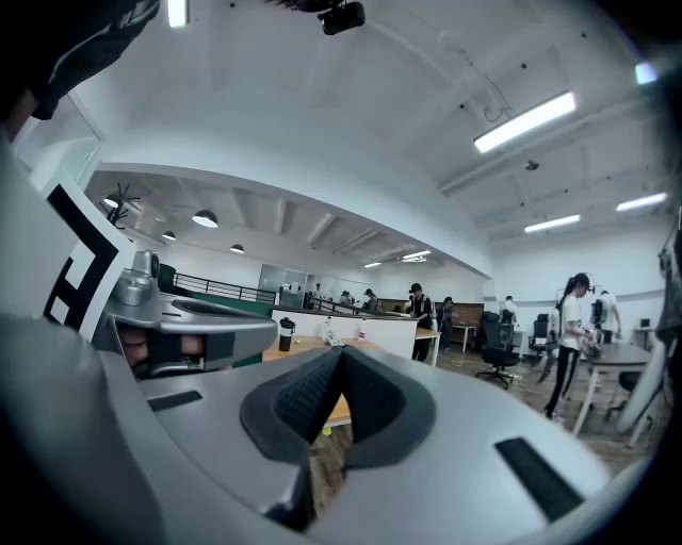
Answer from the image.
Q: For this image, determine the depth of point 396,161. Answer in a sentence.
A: Point 396,161 lies at roughly 2.26 m from the camera.
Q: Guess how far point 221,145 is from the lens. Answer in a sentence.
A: From the look of it, point 221,145 is 1.25 m from the camera.
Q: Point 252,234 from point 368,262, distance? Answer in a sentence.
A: The actual distance between point 252,234 and point 368,262 is close to 4.43 m.
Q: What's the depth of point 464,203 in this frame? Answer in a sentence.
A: Point 464,203 lies at roughly 2.86 m from the camera.
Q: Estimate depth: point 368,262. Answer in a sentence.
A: Point 368,262 appears at a camera distance of 6.02 m.
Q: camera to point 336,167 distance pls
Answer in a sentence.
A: In this image, the depth of point 336,167 is roughly 1.78 m.
